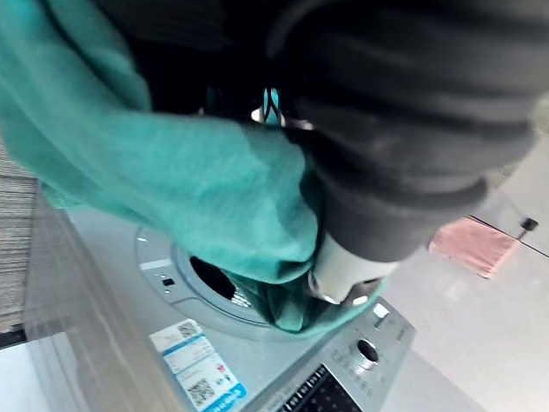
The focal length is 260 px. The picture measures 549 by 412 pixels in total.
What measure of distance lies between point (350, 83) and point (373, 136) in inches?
0.49

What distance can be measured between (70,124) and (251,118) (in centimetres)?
4.7

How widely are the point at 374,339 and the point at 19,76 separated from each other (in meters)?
0.570

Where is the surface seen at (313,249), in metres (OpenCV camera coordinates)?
(0.013, 0.014, 0.085)

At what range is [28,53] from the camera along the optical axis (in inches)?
2.48

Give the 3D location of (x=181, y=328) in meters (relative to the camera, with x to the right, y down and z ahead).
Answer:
(-0.123, 0.162, 0.349)

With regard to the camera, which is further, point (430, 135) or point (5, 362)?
point (5, 362)

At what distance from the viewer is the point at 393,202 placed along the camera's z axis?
0.225 feet

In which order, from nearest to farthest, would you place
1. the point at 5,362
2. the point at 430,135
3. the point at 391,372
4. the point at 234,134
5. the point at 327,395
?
the point at 430,135, the point at 234,134, the point at 327,395, the point at 391,372, the point at 5,362

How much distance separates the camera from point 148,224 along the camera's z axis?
9.3 centimetres

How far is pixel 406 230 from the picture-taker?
7.5 cm

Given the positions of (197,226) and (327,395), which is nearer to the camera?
(197,226)

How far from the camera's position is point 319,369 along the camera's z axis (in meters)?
0.374

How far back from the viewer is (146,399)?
271mm

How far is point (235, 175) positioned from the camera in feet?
0.261

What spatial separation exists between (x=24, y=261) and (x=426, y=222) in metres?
0.880

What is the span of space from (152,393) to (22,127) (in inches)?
11.86

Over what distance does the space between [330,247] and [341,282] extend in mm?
15

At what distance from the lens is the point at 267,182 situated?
0.081m

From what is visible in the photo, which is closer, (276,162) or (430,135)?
(430,135)

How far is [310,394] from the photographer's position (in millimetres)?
335

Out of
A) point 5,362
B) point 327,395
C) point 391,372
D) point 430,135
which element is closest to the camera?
point 430,135

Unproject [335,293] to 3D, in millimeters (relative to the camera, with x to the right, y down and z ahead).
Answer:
(22, 31, 92)
